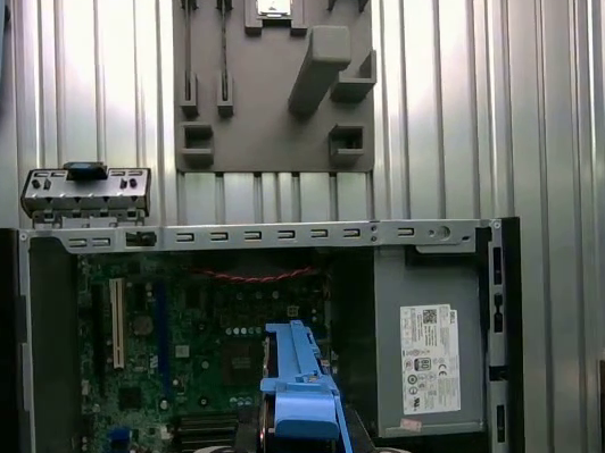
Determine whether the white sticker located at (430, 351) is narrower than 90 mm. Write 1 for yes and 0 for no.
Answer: 1
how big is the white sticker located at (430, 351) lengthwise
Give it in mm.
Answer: 77 mm.
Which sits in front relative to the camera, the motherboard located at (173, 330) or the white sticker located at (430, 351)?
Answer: The white sticker.
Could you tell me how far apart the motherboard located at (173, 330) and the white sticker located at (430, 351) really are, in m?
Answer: 0.244 m.
